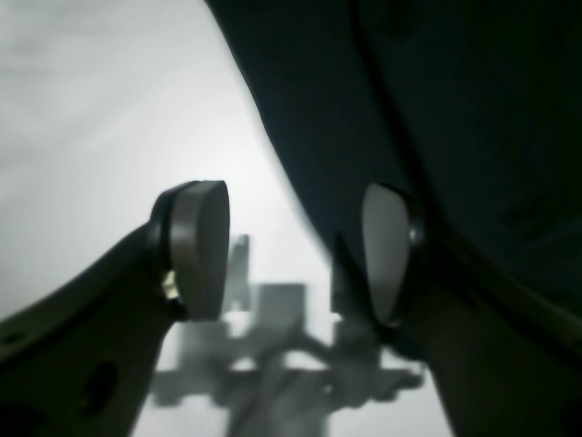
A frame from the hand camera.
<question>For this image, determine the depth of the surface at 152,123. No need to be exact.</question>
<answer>21 cm</answer>
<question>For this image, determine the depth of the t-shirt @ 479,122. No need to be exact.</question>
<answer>20 cm</answer>
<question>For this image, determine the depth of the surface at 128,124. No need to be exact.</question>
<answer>21 cm</answer>
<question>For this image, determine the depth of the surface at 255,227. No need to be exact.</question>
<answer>21 cm</answer>
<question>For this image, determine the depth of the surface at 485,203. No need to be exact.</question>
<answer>19 cm</answer>
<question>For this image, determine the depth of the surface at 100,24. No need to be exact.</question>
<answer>21 cm</answer>
